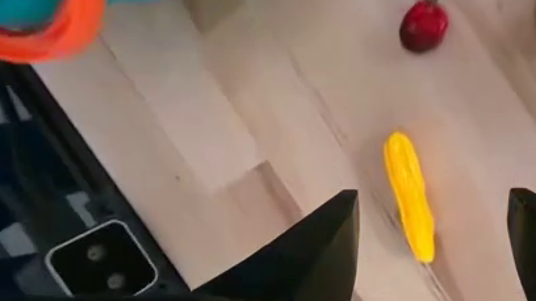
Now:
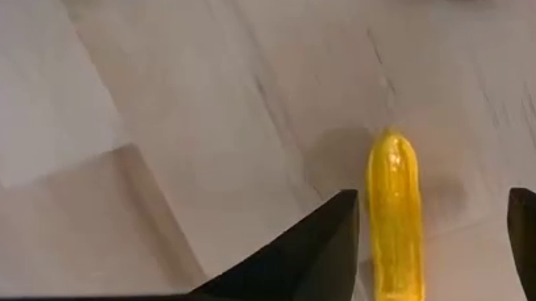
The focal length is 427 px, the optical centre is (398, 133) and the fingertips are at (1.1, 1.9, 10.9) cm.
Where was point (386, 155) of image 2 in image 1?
[393, 149]
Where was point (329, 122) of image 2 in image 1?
[363, 134]
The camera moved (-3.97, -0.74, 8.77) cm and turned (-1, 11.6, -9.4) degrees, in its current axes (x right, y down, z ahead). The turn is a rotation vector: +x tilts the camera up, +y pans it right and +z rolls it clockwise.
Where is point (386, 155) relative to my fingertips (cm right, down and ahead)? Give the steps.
In image 1: (393, 149)
Lens distortion: small
Without the rotation = (393, 149) rotated by (1, -11.6, 9.4) degrees = (304, 134)
Parallax in x = 304 - 386 = -82 px
Pixels from centre = 304 - 398 = -94 px
Depth = (focal length × move right - pixels from centre × move ahead) / parallax = (427 × (-3.97) - (-94) × 8.77) / (-82) = (-1695.19 - (-824.38)) / (-82) = -870.81 / (-82) = 10.6 cm
Right of the camera = (x - centre x) × depth / focal length = (386 - 398) × 10.6 / 427 = -0.3 cm
Down from the camera = (y - centre y) × depth / focal length = (155 - 133) × 10.6 / 427 = 0.5 cm
From the fingertips = (right, down, depth) - fingertips = (-0.3, 0.5, 10.6) - (1.1, 1.9, 10.9) = (-1.4, -1.4, -0.3) cm
Between the fingers? maybe
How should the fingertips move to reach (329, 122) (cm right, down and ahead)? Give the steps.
In image 1: (363, 134)
Lens distortion: small
Without the rotation = (363, 134) rotated by (1, -11.6, 9.4) degrees = (275, 113)
Parallax in x = 275 - 329 = -54 px
Pixels from centre = 275 - 398 = -123 px
Depth = (focal length × move right - pixels from centre × move ahead) / parallax = (427 × (-3.97) - (-123) × 8.77) / (-54) = (-1695.19 - (-1078.71)) / (-54) = -616.48 / (-54) = 11.4 cm
Right of the camera = (x - centre x) × depth / focal length = (329 - 398) × 11.4 / 427 = -1.8 cm
Down from the camera = (y - centre y) × depth / focal length = (122 - 133) × 11.4 / 427 = -0.3 cm
From the fingertips = (right, down, depth) - fingertips = (-1.8, -0.3, 11.4) - (1.1, 1.9, 10.9) = (-2.9, -2.2, 0.5) cm
Between the fingers? maybe
